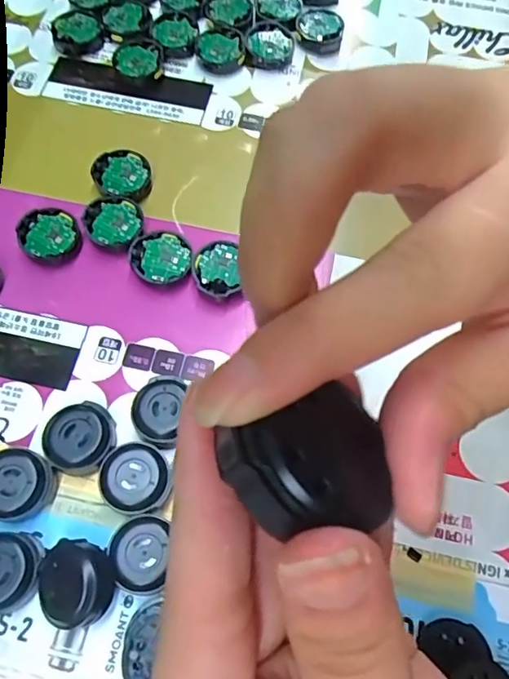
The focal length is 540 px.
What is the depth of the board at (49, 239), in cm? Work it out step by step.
Edges: (17, 237), (82, 237)
Physical size: about 3.3 cm
Size in the image = 82 - 17 = 65 px
Distance = focal length * physical size / size in the image = 540 * 3.3 / 65 = 27.4 cm
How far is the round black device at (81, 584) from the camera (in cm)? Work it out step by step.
Edges: (72, 540), (72, 629)
Physical size: about 3.5 cm
Size in the image = 629 - 540 = 89 px
Distance = focal length * physical size / size in the image = 540 * 3.5 / 89 = 21.2 cm
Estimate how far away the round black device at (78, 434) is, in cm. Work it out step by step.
Edges: (41, 438), (116, 438)
Physical size: about 3.3 cm
Size in the image = 116 - 41 = 75 px
Distance = focal length * physical size / size in the image = 540 * 3.3 / 75 = 23.8 cm
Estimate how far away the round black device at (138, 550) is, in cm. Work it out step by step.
Edges: (139, 517), (139, 593)
Physical size: about 3.1 cm
Size in the image = 593 - 517 = 76 px
Distance = focal length * physical size / size in the image = 540 * 3.1 / 76 = 22.0 cm
